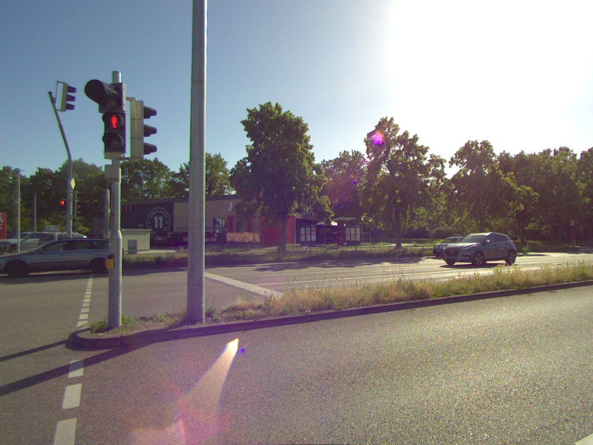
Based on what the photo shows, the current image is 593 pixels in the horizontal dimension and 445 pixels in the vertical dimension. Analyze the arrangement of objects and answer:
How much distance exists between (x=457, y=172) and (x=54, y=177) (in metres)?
68.8

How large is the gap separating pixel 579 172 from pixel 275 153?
48.6 meters

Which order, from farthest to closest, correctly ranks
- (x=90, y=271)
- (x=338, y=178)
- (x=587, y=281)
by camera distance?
(x=338, y=178), (x=90, y=271), (x=587, y=281)

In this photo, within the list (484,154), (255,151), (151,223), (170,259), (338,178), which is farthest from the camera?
(338,178)

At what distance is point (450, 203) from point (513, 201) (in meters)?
6.78

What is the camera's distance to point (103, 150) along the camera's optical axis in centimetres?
517

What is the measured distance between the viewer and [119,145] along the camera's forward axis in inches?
204

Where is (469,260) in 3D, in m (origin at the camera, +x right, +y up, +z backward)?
(9.05, -1.91, -18.43)

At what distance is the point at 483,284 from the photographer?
8.28 metres

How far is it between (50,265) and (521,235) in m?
59.9

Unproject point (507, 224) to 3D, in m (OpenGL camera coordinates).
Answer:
(38.74, -0.34, -64.51)

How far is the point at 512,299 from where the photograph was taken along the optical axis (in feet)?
23.8

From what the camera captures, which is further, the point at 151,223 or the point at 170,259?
the point at 151,223

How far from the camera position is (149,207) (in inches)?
1845

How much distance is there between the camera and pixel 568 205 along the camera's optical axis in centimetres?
4341

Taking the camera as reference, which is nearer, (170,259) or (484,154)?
(170,259)

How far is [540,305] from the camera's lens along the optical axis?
6.91m

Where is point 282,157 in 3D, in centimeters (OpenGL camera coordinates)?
(-98, 468, -2747)

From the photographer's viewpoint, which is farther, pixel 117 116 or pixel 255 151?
pixel 255 151

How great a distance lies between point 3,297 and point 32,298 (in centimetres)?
78

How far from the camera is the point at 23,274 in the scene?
576 inches

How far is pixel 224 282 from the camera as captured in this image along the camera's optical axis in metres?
10.9

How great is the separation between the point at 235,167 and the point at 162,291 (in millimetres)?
19580
